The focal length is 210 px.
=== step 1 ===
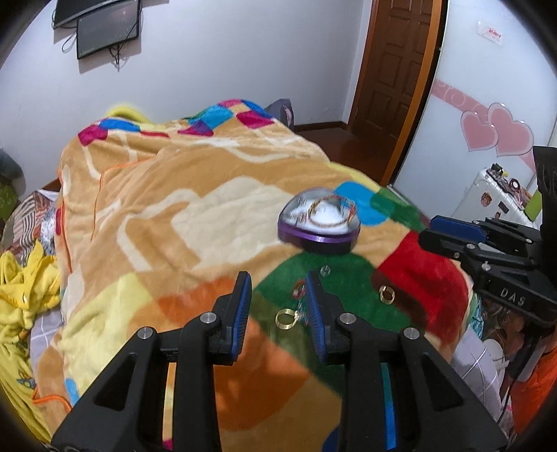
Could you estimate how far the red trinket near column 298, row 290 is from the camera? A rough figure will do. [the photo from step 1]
approx. 9 inches
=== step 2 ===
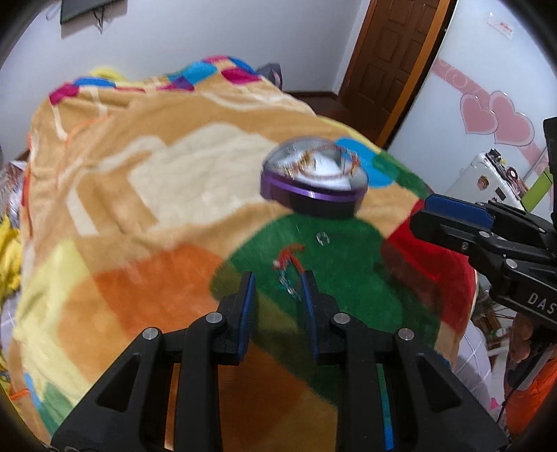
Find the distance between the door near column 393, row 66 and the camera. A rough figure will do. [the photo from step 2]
approx. 48 inches
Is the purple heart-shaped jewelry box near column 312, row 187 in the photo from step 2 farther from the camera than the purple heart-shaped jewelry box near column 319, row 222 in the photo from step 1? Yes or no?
no
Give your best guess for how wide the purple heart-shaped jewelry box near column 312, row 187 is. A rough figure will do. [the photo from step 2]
approx. 4 inches
